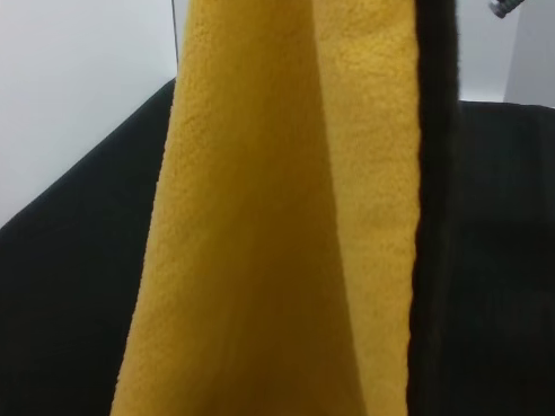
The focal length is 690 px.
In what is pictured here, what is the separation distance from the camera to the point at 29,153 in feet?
1.900

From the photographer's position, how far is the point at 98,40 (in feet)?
2.153

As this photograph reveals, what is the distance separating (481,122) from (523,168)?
4.07 inches

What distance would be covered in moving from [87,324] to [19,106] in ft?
0.711

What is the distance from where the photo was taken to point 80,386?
39.3 cm

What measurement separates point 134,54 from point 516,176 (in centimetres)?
40.1

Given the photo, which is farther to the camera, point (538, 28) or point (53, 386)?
point (538, 28)

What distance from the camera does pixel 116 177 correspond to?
61.3 cm

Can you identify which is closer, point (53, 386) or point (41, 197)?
point (53, 386)

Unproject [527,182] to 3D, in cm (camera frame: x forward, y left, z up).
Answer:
(60.2, -21.2, 2.2)

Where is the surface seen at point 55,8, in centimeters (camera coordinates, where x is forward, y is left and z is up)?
(58.2, 19.0, 17.1)

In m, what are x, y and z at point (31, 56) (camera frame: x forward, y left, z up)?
(0.560, 0.203, 0.125)

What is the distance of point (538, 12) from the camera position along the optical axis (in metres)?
0.774

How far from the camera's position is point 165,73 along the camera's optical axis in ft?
2.643

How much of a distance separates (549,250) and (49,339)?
1.160 feet

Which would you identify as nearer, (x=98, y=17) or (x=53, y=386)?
(x=53, y=386)

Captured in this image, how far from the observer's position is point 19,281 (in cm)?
48.0

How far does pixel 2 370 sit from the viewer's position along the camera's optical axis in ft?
1.329

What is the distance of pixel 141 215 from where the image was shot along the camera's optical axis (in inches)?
21.89

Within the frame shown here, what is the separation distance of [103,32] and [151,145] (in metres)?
0.119

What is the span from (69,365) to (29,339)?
0.127 feet
